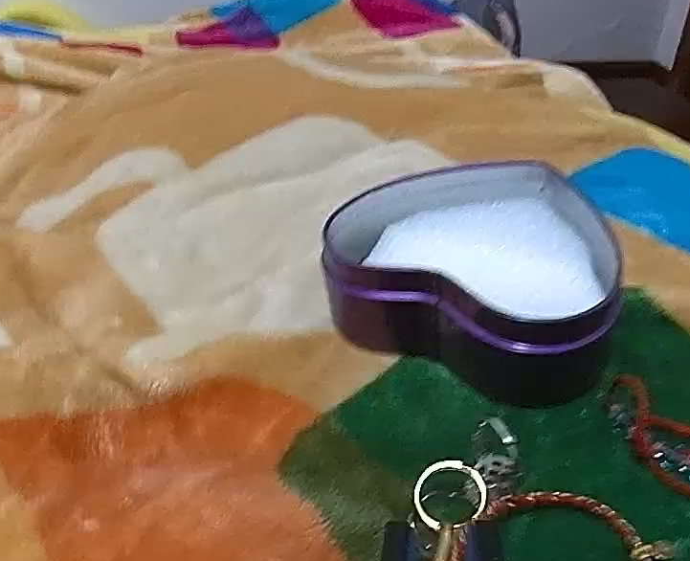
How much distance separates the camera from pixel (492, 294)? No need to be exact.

Approx. 0.17 metres.

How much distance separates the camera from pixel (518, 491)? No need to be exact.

Approx. 0.15 metres.

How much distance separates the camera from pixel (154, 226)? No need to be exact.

Approx. 0.26 metres.

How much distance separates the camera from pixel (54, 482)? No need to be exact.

Approx. 0.13 metres.

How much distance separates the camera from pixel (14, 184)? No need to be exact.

Approx. 0.30 metres.

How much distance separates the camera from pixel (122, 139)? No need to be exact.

Approx. 0.31 metres.

